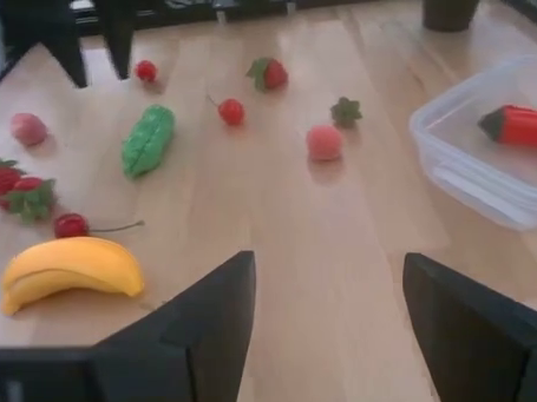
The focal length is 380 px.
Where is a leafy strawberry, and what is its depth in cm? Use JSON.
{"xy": [344, 112], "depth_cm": 35.9}
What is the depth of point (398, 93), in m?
0.406
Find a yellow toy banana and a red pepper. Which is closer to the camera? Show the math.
Yellow toy banana: pixel (84, 263), depth ≈ 24.2 cm
Red pepper: pixel (515, 125), depth ≈ 31.2 cm
Comparison: 24.2 < 31.2
Closer: yellow toy banana
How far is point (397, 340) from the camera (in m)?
0.220
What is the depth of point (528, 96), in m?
0.352
